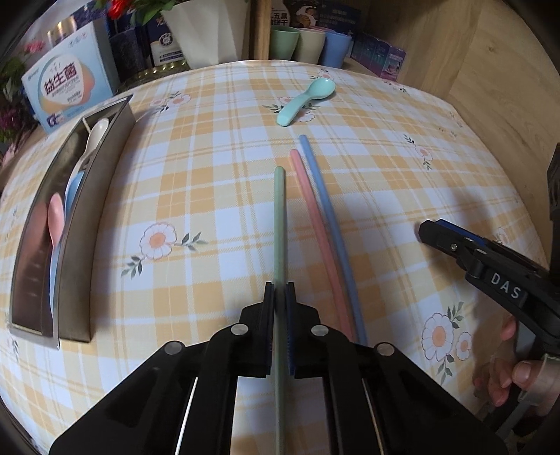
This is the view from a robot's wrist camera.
- How far are point x=173, y=205 and the green chopstick at x=280, y=224 from each other, in mm? Roughly is fine. Digits only.
= 87
- What's the distance to point x=450, y=298 from the camera position, in mm? Roughly is fine. Digits only.
= 136
- So which is further, the green chopstick at x=280, y=224 or point x=194, y=93?
= point x=194, y=93
- Depth reading at point x=291, y=174, in mm? Roughly is fine. Digits only.
= 181
- Tell me how far into the scene point x=262, y=69 sits, measured from the camera. I need it in mm. Roughly is fine. Digits only.
= 298
- Which of point x=173, y=205 and point x=345, y=138 is the camera farther from?
= point x=345, y=138
- Please tell me the depth of point x=130, y=139 as seen from the camera. I need it in mm. Roughly is fine. Digits only.
= 200
